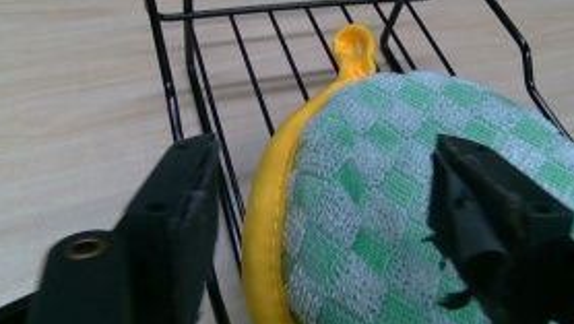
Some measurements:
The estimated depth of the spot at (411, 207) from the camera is 11.1 cm.
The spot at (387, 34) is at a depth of 23.9 cm.
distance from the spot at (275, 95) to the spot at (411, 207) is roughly 11.8 cm
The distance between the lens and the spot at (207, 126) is 19.7 cm.
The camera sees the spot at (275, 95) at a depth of 21.5 cm.
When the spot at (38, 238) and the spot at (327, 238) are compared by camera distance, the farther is the spot at (38, 238).
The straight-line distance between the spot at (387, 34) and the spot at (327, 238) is 15.7 cm.
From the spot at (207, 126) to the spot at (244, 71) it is 4.0 cm.
